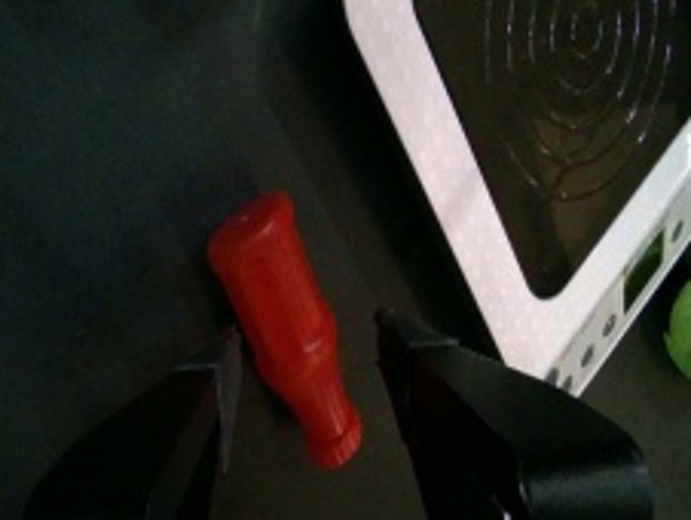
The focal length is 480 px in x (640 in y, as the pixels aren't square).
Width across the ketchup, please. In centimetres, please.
Edge to edge, the ketchup spans 2.6 cm.

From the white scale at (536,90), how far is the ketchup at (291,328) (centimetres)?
The actual distance between the white scale and the ketchup is close to 9.9 cm.

